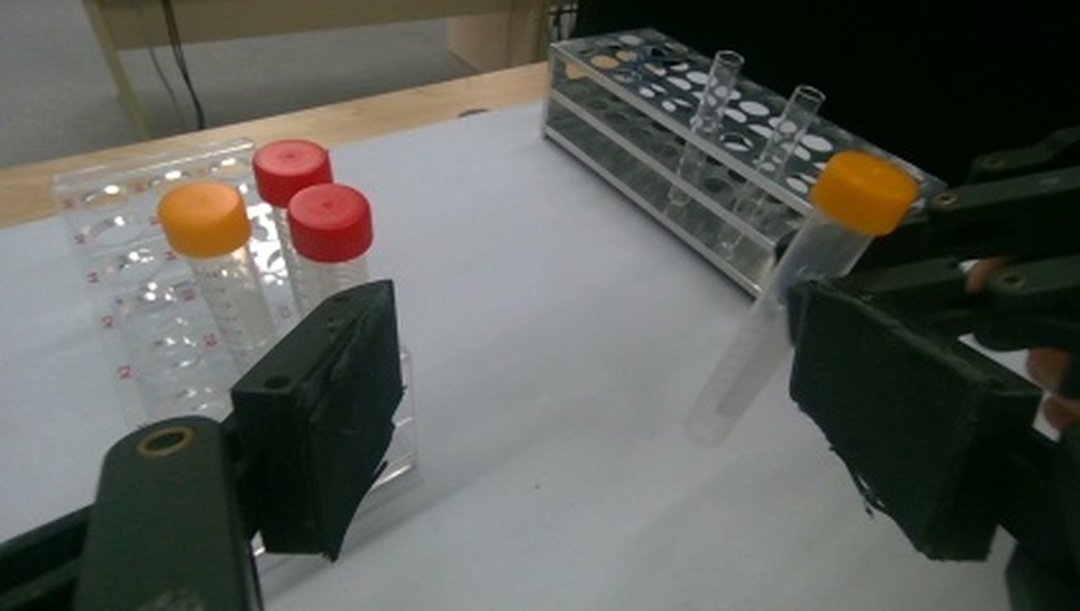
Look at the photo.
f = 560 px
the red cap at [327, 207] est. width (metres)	0.020
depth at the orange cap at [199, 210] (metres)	0.144
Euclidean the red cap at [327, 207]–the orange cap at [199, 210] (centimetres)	3.5
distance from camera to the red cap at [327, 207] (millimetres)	141
